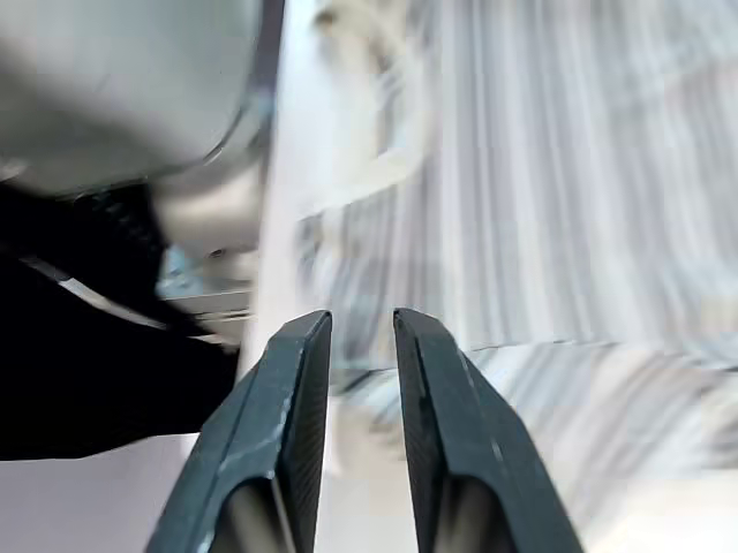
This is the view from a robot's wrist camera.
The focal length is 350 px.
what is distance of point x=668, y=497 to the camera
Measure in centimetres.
12.8
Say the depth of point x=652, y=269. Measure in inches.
6.5
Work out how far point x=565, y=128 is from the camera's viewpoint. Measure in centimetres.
19.8
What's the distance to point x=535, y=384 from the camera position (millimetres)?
150
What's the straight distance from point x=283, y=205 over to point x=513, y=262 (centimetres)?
13.3
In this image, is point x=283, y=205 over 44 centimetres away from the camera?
No.
